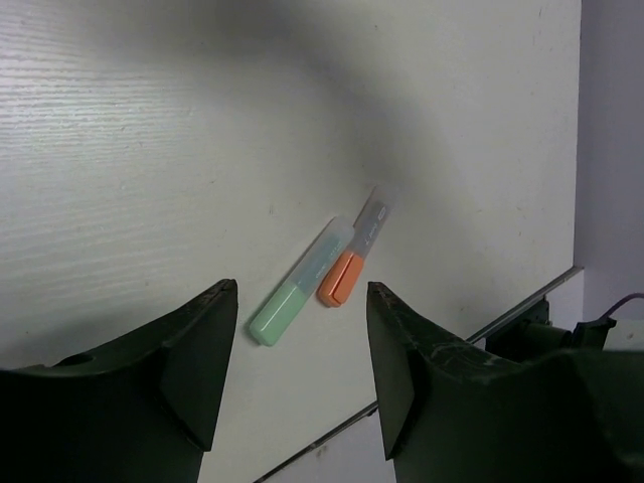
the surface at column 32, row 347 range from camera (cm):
20
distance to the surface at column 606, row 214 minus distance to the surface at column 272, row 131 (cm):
43
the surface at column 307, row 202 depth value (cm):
31
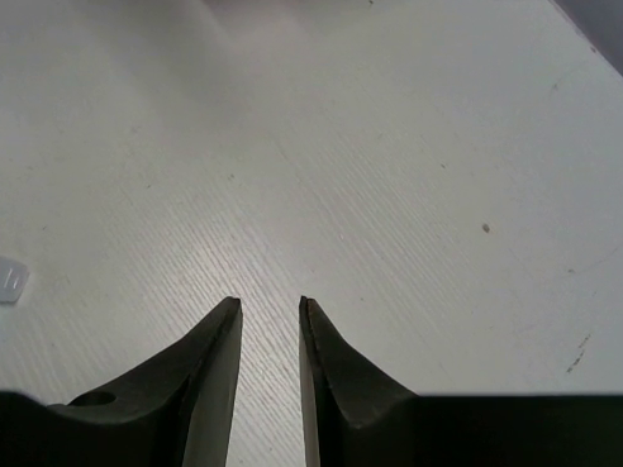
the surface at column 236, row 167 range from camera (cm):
33
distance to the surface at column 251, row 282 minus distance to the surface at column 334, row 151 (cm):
-5
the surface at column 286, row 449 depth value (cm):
28
